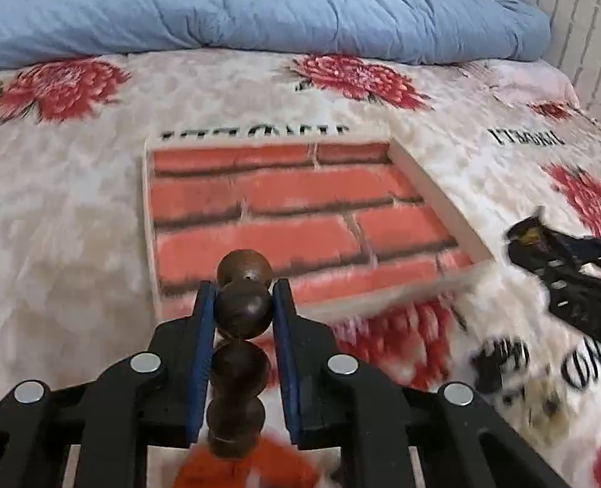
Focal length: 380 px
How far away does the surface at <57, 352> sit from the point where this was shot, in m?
about 0.237m
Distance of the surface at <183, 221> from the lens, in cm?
about 35.8cm
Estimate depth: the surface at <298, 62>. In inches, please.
about 28.8in
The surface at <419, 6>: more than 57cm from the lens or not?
yes
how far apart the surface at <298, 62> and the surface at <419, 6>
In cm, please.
about 40.1cm
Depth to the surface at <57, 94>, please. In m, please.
about 0.490m
